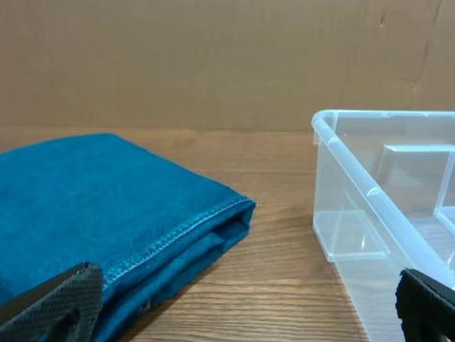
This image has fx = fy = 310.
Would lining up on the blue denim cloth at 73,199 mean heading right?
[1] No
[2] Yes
[1]
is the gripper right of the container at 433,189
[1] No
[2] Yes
[1]
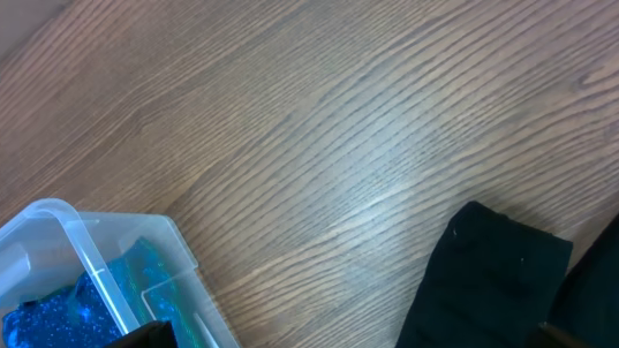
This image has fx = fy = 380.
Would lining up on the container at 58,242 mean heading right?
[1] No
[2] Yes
[1]
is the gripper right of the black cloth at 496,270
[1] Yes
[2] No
[2]
